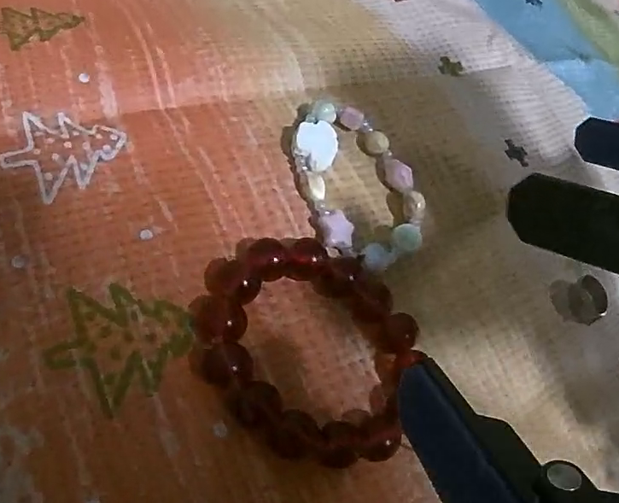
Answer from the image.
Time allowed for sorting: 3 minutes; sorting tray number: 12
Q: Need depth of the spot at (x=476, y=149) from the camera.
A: I'd say 8.9 inches.
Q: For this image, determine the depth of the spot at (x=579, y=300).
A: Looks like 8.2 inches.
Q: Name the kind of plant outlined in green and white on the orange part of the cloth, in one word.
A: Tree
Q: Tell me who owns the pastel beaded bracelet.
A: I can't tell from the photo who owns the pastel beaded bracelet.
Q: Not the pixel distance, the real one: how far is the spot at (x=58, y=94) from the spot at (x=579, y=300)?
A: Best guess: 8.8 inches.
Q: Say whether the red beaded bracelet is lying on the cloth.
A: Yes, the red beaded bracelet is lying on the cloth.
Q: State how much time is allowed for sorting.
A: The time allowed for sorting is 3 minutes.
